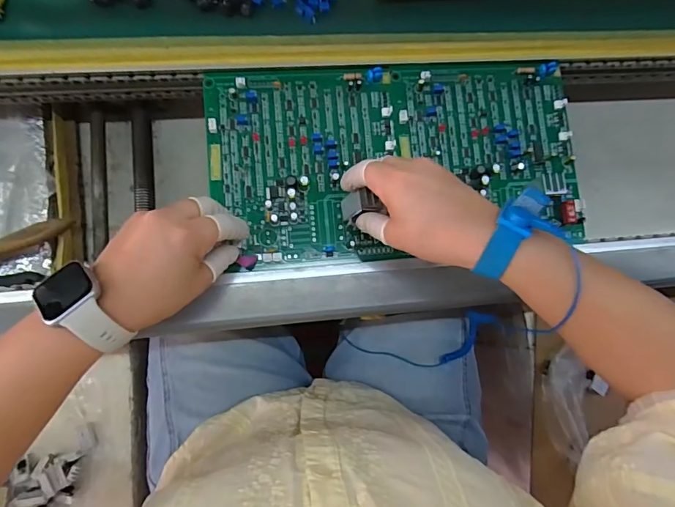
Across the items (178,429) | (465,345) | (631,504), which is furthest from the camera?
(465,345)

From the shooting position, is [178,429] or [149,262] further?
[178,429]

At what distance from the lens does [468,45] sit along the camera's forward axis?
42.4cm

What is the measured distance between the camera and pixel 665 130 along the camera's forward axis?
59.5 cm

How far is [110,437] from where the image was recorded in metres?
0.567

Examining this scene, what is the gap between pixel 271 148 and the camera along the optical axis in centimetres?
40.7

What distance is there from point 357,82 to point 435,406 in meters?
0.368

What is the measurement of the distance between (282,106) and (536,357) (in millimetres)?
488

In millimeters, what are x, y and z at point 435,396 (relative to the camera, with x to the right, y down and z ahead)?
(116, 170, 516)

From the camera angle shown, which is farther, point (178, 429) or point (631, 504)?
point (178, 429)

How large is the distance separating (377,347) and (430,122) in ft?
0.933

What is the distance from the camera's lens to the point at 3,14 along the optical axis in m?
0.382

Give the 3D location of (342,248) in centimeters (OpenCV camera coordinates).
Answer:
(0.5, -0.5, 40.3)

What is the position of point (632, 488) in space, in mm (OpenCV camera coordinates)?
(174, 138, 256)

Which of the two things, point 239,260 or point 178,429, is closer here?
point 239,260

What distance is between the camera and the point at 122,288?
0.933 feet

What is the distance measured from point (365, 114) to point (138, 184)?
0.248 m

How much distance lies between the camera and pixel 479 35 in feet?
1.388

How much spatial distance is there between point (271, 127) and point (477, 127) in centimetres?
20.2

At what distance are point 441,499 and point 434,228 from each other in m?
0.172

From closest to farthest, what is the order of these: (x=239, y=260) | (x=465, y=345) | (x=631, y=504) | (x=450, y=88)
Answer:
(x=631, y=504)
(x=239, y=260)
(x=450, y=88)
(x=465, y=345)

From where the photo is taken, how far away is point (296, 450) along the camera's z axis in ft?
1.027

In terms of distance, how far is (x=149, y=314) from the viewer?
29.9cm
